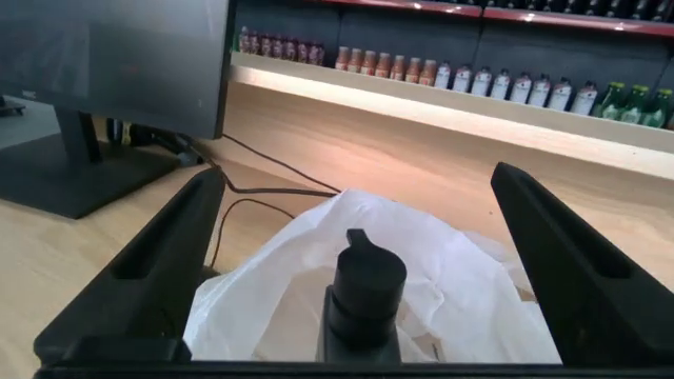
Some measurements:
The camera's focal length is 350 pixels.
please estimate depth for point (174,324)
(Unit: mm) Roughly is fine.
83 mm
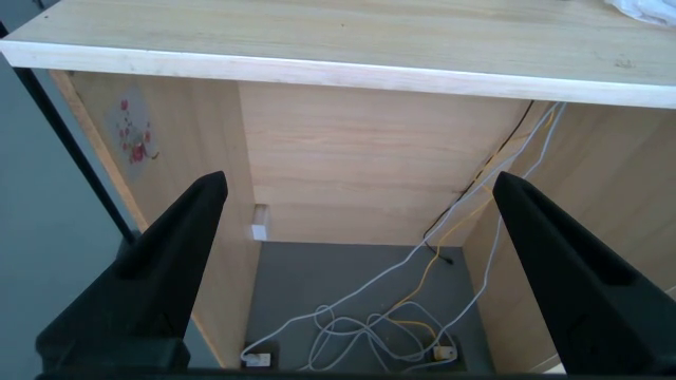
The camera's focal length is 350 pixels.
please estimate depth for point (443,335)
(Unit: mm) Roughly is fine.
1109 mm
